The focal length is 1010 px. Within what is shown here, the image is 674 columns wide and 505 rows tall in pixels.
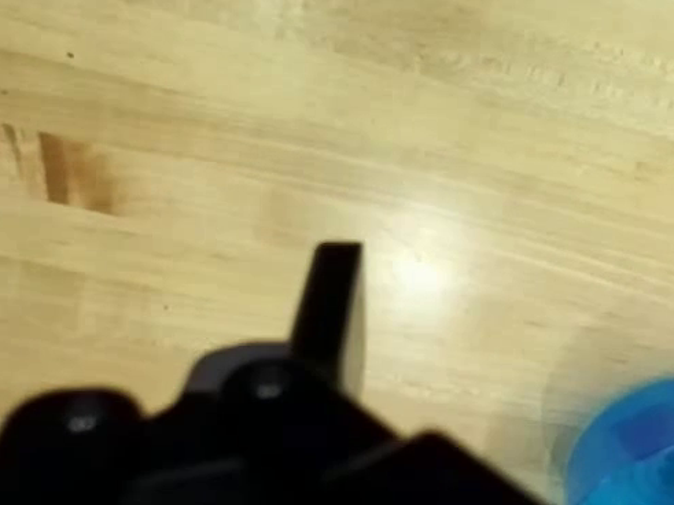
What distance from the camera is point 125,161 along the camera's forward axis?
0.347 m

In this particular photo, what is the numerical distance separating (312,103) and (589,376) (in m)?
0.153

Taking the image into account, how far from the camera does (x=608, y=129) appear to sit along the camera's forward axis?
33.0 cm

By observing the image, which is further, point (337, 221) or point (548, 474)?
point (548, 474)

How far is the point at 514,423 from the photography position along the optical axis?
1.308 feet

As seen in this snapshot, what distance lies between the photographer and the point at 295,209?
35.3 centimetres

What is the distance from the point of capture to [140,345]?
0.386 metres

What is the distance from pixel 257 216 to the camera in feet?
1.165

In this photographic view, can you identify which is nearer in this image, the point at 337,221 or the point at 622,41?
the point at 622,41

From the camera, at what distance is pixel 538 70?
32.1 cm

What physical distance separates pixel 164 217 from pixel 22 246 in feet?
0.167

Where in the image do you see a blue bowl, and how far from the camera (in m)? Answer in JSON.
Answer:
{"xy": [651, 448], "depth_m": 0.359}

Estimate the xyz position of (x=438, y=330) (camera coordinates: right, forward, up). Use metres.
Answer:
(0.038, 0.377, -0.029)

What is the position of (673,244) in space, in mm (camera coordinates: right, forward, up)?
(121, 352, 2)

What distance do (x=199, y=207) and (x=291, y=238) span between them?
0.033m

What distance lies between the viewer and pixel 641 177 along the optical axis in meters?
0.339

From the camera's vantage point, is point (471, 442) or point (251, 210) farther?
point (471, 442)

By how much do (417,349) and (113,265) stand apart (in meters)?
0.114
